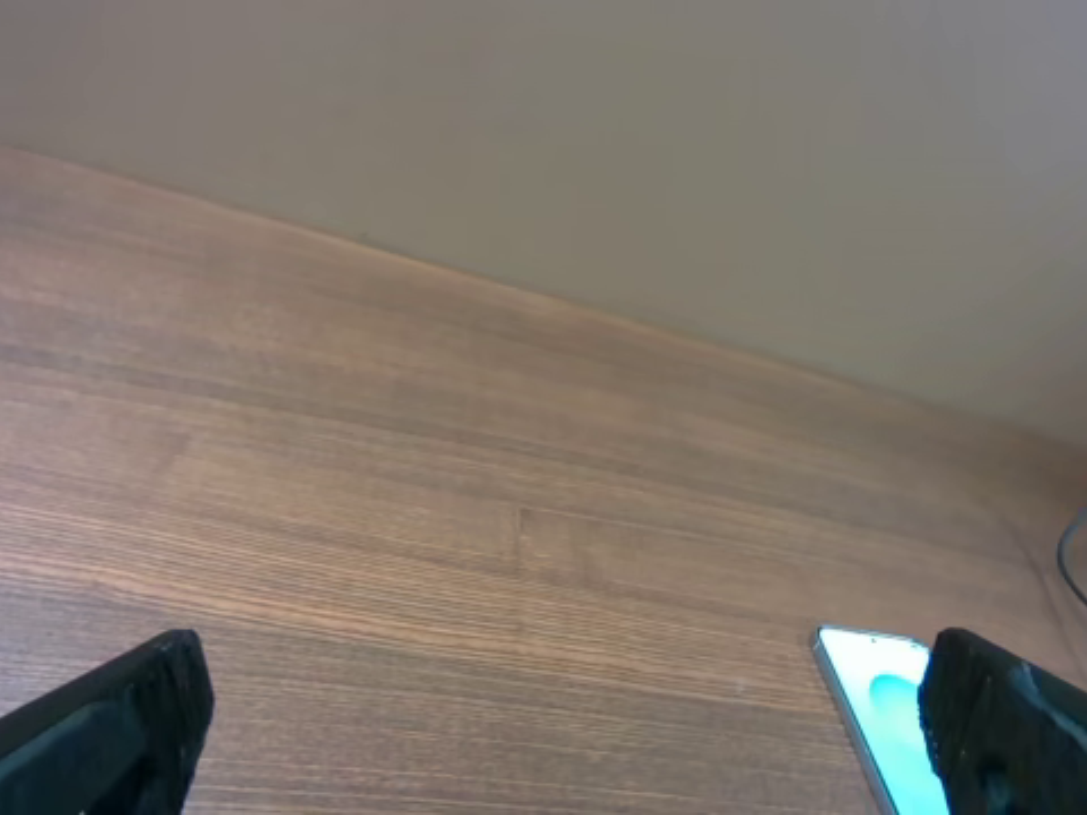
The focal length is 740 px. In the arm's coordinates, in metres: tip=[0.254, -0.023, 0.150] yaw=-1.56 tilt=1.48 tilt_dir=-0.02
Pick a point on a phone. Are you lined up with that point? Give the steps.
Phone: at (875, 664)
Going straight down, the gripper lands: below the picture
Gap right in the picture ≈ 0.218 m
Gap up in the picture ≈ 0.183 m
Picture right, in the arm's axes = (cos(yaw), sin(yaw)) = (cos(-1.56), sin(-1.56)) = (0.011, -1.000)
Picture up, in the arm's axes = (-sin(yaw), cos(yaw)) = (1.000, 0.011)
Move = gap right × picture right + gap up × picture up = 0.218 × (0.011, -1.000) + 0.183 × (1.000, 0.011) = (0.185, -0.216) m
New position = tip + move = (0.254, -0.023) + (0.185, -0.216) = (0.439, -0.239) m
Distance to move = √(0.185² + (-0.216)²) = 0.284 m
Lined up (within 0.02 m)? 0.284 ≥ 0.02, so no
